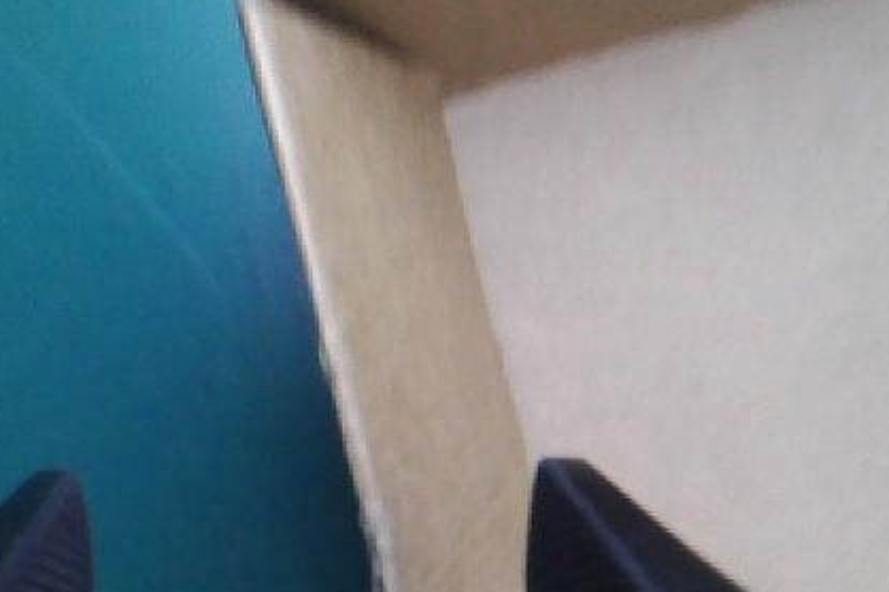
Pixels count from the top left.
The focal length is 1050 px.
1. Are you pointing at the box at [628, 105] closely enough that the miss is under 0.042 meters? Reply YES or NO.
NO.
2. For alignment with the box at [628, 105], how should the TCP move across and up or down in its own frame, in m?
Right by 0.074 meters; up by 0.021 meters.
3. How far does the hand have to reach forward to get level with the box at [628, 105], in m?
0.135 meters.
